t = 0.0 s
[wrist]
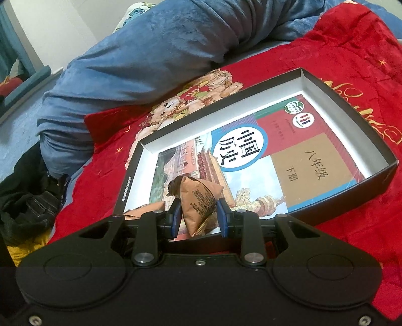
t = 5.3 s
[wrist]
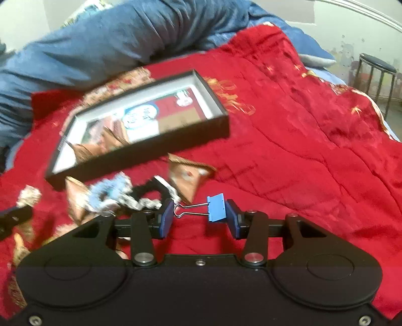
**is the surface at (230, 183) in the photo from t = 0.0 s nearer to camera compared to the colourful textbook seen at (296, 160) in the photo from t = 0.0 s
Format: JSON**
{"estimate": false}

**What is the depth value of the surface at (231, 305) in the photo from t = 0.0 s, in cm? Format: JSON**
{"estimate_cm": 3.6}

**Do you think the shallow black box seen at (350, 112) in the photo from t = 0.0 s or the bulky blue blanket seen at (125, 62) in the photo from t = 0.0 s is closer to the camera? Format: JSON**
{"estimate": "shallow black box"}

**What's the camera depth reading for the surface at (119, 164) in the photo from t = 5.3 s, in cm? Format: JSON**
{"estimate_cm": 26.0}

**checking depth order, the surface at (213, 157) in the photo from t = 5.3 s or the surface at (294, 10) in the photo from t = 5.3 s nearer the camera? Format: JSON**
{"estimate": "surface at (213, 157) in the photo from t = 5.3 s"}

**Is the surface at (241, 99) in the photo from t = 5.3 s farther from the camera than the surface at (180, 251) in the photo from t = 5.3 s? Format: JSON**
{"estimate": true}

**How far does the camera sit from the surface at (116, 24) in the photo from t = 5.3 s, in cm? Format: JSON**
{"estimate_cm": 45.2}

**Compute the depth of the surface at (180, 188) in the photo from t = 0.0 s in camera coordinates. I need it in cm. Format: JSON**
{"estimate_cm": 13.4}

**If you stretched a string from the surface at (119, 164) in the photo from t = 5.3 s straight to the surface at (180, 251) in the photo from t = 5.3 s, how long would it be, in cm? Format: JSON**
{"estimate_cm": 15.8}

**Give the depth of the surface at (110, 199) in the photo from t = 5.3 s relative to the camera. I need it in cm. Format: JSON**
{"estimate_cm": 19.9}

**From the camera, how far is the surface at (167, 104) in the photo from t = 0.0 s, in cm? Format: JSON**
{"estimate_cm": 53.2}

